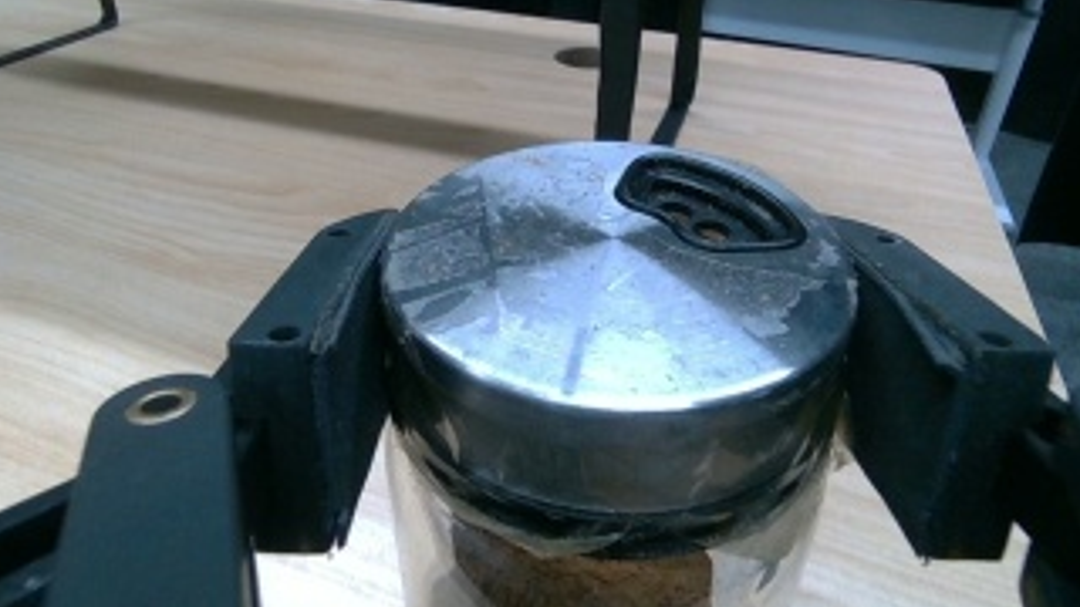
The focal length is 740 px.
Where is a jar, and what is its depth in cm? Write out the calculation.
Location: (622, 288)
Opposite edges: (390, 380), (839, 376)
Size in the image = √((839 - 390)² + (380 - 376)²) = 449 px
Actual size ≈ 4.6 cm
Depth = focal length × actual size / size in the image = 740 × 4.6 / 449 = 7.6 cm
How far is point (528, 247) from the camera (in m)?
0.08
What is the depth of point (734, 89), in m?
0.49
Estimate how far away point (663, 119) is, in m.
0.44
